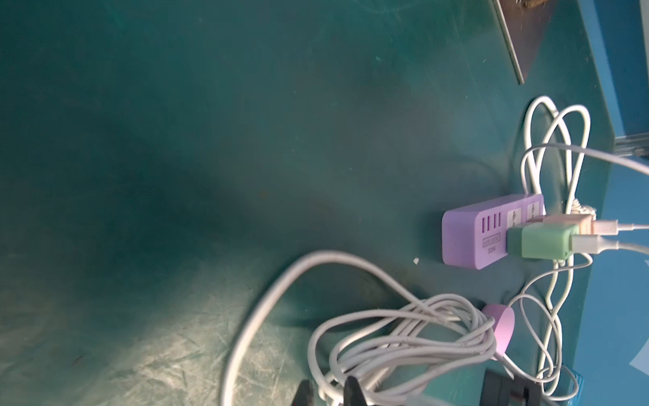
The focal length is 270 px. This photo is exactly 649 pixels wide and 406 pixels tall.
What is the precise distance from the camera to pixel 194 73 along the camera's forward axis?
0.130 meters

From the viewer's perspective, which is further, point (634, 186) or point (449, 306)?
point (634, 186)

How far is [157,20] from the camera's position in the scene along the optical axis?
0.123 metres

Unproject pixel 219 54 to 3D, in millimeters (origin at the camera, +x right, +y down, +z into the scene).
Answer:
(-50, -66, 137)

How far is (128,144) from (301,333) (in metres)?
0.128

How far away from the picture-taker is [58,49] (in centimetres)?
10.5

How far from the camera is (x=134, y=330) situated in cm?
11.5

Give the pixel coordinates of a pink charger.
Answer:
(564, 219)

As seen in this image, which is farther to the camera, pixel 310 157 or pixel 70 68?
pixel 310 157

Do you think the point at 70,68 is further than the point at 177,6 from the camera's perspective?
No

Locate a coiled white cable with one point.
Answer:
[403,336]

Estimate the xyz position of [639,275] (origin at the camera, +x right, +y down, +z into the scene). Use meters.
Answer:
(0.661, 0.142, 0.537)

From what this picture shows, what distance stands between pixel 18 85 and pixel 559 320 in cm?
70.4

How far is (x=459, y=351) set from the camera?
18.6cm

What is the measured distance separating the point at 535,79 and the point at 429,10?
218 mm

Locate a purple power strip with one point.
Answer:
(485,231)

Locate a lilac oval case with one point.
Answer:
(500, 332)

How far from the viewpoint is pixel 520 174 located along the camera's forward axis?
1.101 feet

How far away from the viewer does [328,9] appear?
17.1 cm

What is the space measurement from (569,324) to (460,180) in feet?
1.670

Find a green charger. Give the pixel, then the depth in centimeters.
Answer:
(542, 240), 23.1 centimeters

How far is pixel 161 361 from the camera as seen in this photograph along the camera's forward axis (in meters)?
0.120
